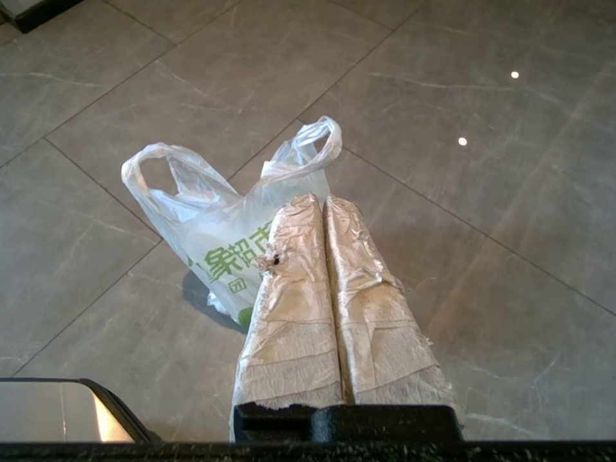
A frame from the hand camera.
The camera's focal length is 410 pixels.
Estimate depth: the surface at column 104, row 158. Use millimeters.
892 millimeters
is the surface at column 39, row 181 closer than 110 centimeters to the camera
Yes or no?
yes
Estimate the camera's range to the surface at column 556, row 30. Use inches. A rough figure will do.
46 inches
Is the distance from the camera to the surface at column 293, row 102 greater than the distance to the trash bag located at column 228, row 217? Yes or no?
yes
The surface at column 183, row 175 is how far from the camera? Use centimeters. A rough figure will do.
58 centimeters
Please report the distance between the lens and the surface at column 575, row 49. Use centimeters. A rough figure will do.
113 centimeters
